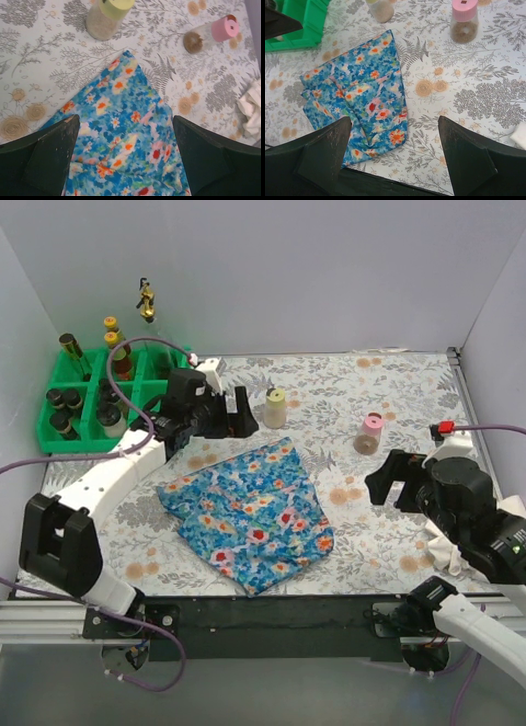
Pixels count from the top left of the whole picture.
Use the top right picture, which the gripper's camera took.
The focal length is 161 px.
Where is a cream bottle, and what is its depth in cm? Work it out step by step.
Location: (381, 8)
Edge pixels: (370, 11), (394, 11)
Size in the image = 394 − 370 = 24 px
Real size ≈ 7.0 cm
Depth = focal length × real size / size in the image = 161 × 7.0 / 24 = 47.0 cm
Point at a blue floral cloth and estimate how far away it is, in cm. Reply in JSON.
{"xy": [358, 98], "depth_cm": 45.7}
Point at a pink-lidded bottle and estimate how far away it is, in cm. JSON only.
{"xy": [464, 22], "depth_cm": 32.6}
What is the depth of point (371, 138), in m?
0.416
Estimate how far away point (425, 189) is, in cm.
36.2
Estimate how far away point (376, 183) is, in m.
0.405
